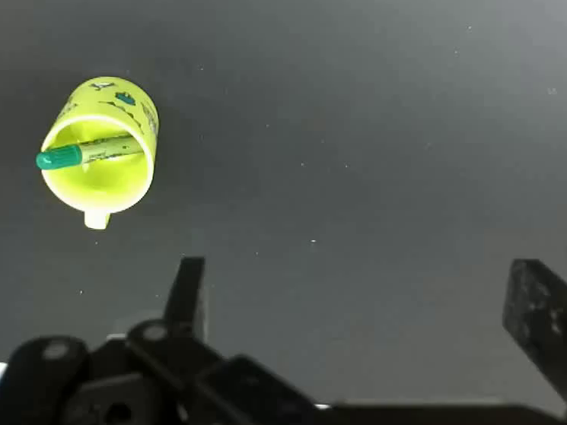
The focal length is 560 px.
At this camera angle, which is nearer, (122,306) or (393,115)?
(393,115)

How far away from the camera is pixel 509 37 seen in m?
0.527

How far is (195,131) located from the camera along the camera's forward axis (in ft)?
1.741

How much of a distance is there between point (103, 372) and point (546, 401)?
87.9 cm

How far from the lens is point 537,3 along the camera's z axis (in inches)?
20.23

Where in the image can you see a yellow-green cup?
(116, 184)

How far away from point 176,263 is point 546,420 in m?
0.540

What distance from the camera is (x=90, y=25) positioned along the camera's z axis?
0.466m

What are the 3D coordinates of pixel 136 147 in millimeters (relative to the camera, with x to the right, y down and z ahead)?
(-131, -58, 489)

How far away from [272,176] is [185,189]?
9.0cm

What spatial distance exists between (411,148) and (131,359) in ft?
1.647

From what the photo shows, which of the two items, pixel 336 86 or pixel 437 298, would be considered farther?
pixel 437 298

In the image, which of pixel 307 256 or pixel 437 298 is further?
pixel 437 298

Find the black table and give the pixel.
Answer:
(343, 87)

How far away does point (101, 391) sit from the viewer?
0.109 meters

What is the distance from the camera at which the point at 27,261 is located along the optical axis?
0.579 meters

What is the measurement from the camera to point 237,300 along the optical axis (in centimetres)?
65.0

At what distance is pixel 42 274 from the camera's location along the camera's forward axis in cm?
59.1

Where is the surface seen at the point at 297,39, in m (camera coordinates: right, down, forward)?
(0.012, -0.155, 0.498)
